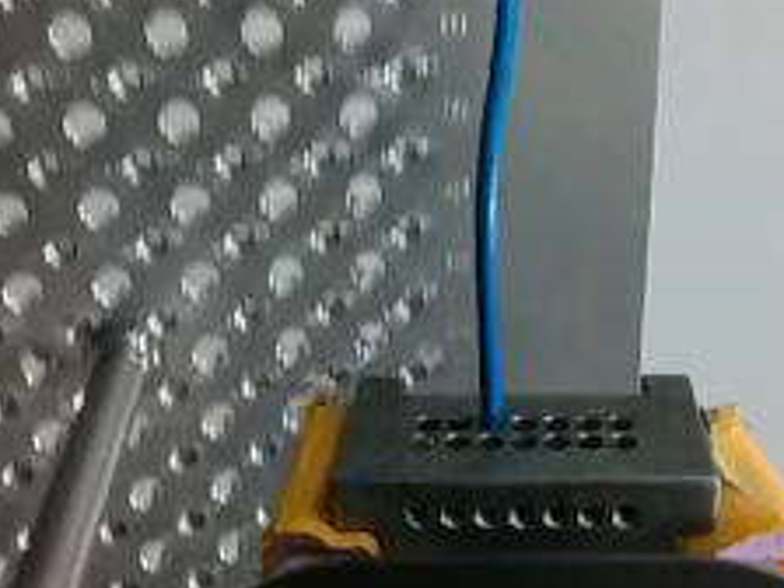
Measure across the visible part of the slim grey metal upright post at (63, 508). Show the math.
True size ~ 1.1 cm
Endpoints: (43, 503), (100, 519)
Size in the image = sqrt((100 - 43)**2 + (519 - 503)**2) = 59 px
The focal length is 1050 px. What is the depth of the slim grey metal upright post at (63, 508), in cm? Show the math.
Distance from the camera = focal length * true size / size in the image = 1050 * 1.1 / 59 = 19.6 cm
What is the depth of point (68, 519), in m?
0.192
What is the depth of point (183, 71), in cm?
23.4
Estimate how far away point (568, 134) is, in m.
0.255
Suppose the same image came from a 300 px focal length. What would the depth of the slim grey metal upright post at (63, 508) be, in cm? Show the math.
Distance from the camera = focal length * true size / size in the image = 300 * 1.1 / 59 = 5.6 cm
